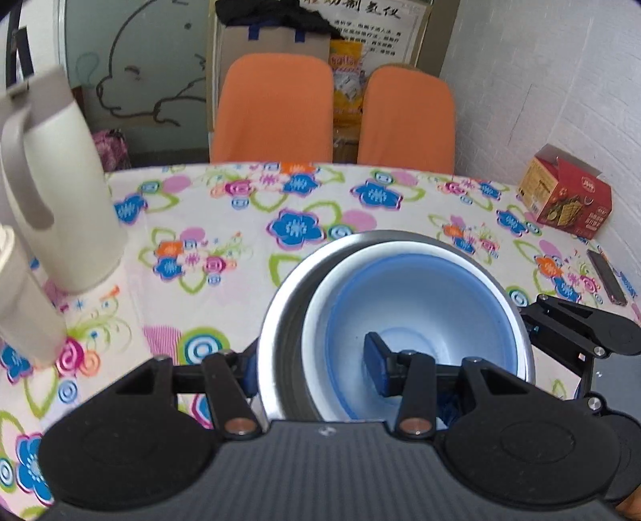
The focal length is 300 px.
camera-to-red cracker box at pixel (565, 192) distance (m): 0.458
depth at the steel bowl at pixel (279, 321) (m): 0.116
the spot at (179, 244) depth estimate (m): 0.338
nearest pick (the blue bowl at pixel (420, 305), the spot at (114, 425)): spot at (114, 425)
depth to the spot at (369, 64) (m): 1.107
